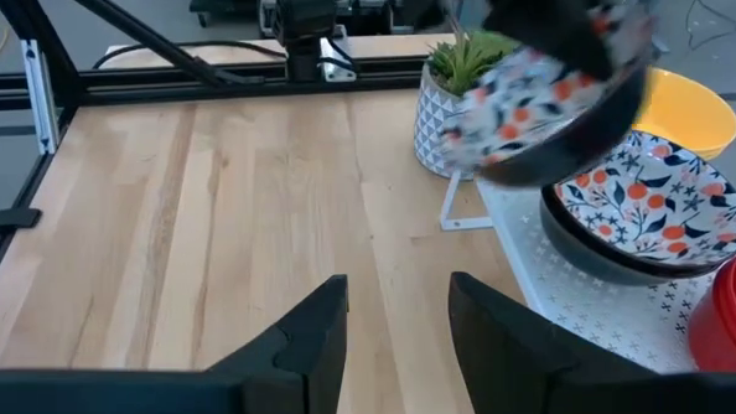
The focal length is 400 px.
<question>What move in the plane perpendicular to the gripper's axis makes the tool tip face the yellow mini bowl at <689, 117> head-on in m?</question>
<answer>0.284 to the right, 0.018 up</answer>
<question>In the direction the gripper is pointing, how far off is the red mini bowl at <719, 329> in m? Leave out the unit.</question>
<answer>0.100</answer>
<question>How far are the pincers' tips from the patterned bowl at <653, 210> in m? Leave out the unit.</question>
<answer>0.280</answer>
<question>gripper to the white pot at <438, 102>: go left or go right?</question>
<answer>right</answer>
<question>how far in front of the tool tip is the yellow mini bowl at <689, 117>, along the approach
I need it in m. Leave out the unit.</question>
<answer>0.269</answer>
<question>remaining gripper advance to the white pot in m? Leave out the unit.</question>
<answer>0.400</answer>
<question>Figure out if the end effector must move up or down in its own image frame to point at the white pot.</question>
<answer>up</answer>
<question>how far left or right do the fingers have to go to be in line with the red mini bowl at <719, 329>
I need it in m.</question>
<answer>0.200 to the right</answer>
